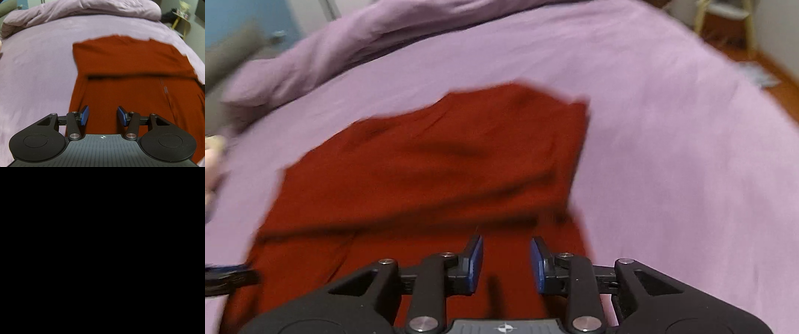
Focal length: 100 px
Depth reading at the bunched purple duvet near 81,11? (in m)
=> 0.59 m
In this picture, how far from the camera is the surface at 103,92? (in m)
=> 0.19 m
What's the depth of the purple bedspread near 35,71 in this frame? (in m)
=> 0.23 m
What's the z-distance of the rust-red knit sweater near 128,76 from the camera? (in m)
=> 0.22 m
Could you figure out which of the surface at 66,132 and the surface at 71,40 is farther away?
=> the surface at 71,40
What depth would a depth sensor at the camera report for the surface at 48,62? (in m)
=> 0.26 m
